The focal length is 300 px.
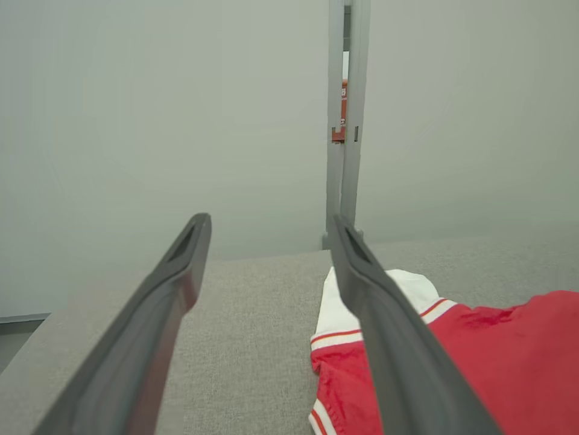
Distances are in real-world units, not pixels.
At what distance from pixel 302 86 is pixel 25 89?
1.856 ft

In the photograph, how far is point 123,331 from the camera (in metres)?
0.06

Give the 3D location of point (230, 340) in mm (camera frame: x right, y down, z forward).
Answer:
(-60, 126, 304)

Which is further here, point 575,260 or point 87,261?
point 87,261

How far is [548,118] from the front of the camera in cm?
75.8

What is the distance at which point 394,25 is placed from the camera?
60.2 centimetres

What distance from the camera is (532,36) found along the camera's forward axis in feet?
2.17

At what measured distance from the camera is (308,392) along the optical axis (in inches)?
10.00

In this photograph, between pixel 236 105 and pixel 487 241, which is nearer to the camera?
pixel 487 241

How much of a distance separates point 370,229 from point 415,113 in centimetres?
30.4

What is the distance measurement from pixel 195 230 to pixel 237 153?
1.941 feet

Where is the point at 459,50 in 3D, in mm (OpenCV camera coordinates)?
(365, -360, 647)

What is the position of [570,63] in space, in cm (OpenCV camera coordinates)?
(65.9, -35.9, 70.5)

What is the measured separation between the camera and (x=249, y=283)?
15.37 inches

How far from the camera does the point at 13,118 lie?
1.767 feet

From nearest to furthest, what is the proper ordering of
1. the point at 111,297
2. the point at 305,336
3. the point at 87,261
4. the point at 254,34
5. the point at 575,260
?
1. the point at 305,336
2. the point at 111,297
3. the point at 575,260
4. the point at 254,34
5. the point at 87,261

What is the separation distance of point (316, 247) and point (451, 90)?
481 millimetres

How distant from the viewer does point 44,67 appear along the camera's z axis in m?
0.51

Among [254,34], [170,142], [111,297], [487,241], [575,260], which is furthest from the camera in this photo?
[170,142]

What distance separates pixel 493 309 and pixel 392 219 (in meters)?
0.51

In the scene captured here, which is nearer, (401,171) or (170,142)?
(170,142)

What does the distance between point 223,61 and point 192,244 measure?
591 mm

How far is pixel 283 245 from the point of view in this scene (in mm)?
787
